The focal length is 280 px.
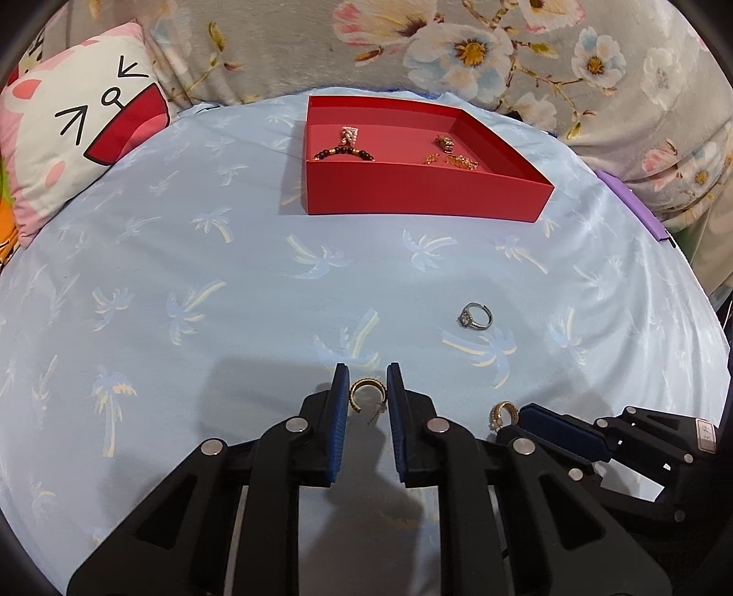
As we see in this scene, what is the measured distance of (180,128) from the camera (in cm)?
31.1

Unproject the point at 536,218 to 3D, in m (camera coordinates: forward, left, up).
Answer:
(0.257, -0.183, 0.085)

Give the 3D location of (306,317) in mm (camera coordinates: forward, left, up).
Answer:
(158, 35, -11)

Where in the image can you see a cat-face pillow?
[78,138]

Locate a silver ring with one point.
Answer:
(475, 317)

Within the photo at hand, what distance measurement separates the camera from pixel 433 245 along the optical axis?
0.211 metres

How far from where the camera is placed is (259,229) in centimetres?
20.2

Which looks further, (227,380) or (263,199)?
(263,199)

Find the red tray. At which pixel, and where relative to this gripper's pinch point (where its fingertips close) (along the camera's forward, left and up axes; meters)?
(426,197), offset (0.091, -0.050, 0.118)

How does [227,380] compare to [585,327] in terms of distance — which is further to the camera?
[585,327]

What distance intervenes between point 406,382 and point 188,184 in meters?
0.287

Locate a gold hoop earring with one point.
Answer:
(367,394)

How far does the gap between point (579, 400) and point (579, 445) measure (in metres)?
0.056

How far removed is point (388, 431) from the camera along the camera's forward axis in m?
0.123

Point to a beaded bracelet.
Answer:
(345, 149)

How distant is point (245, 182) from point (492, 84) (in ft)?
1.752

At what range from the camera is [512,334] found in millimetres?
166

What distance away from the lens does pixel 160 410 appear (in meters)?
0.110

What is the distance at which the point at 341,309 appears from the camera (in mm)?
165

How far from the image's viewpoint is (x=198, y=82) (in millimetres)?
358

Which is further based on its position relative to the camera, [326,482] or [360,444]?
[360,444]

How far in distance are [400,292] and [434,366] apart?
0.053 m
